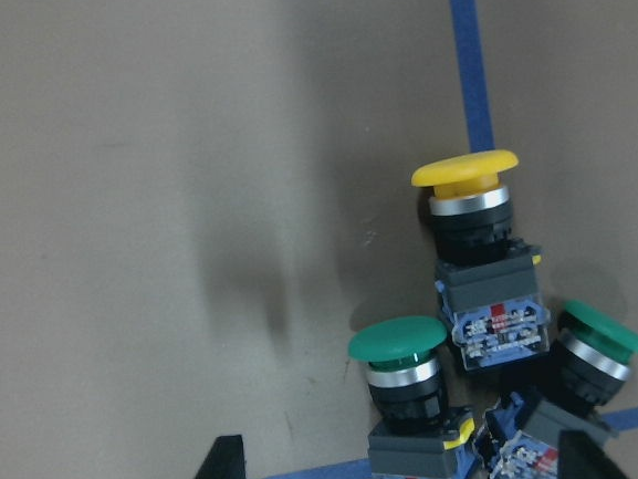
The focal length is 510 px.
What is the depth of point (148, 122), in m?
0.200
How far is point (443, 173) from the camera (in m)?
0.179
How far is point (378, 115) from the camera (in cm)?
20.5
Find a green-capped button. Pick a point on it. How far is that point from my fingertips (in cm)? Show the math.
Where the fingertips would meet: pixel (396, 444), depth ≈ 16.0 cm
Green-capped button: pixel (603, 333), depth ≈ 18.7 cm
Forward = object depth - fingertip depth = 18.7 - 16.0 = 2.7 cm
Right of the fingertips ≈ 7.7 cm
Down from the fingertips ≈ -3.1 cm
Total distance = sqrt(forward^2 + right^2 + down^2) = sqrt(2.7^2 + 7.7^2 + (-3.1)^2) = 8.7 cm
